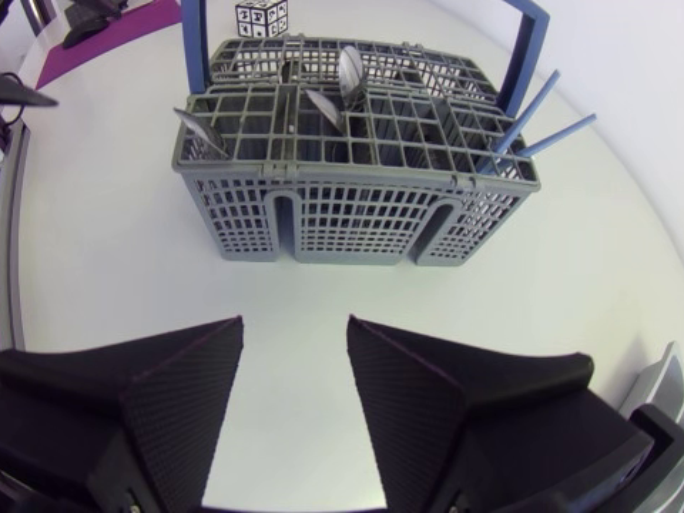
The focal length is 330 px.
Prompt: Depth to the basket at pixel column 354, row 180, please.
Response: It's roughly 6.5 inches from the lens.

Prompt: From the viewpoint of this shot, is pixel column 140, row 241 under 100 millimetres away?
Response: No

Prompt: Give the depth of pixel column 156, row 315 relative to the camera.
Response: Estimated at 8.9 inches.

